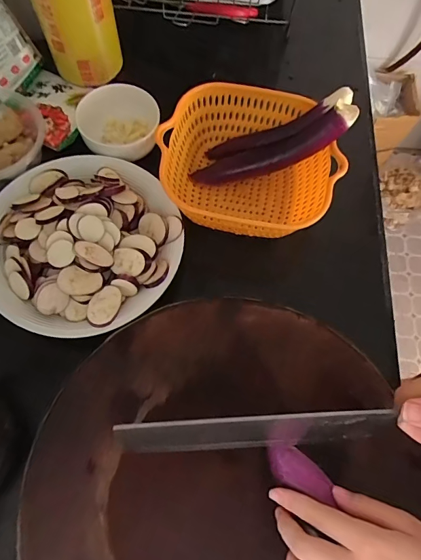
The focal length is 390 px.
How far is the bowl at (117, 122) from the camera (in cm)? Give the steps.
Opposite edges: (75, 121), (159, 121)
Physical span: about 10.9 cm
Span in the image = 159 - 75 = 84 px
Distance = focal length * physical span / span in the image = 390 * 10.9 / 84 = 50.6 cm
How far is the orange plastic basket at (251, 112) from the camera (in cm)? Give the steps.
Opposite edges: (159, 165), (348, 165)
Physical span: about 23.5 cm
Span in the image = 348 - 159 = 189 px
Distance = focal length * physical span / span in the image = 390 * 23.5 / 189 = 48.5 cm
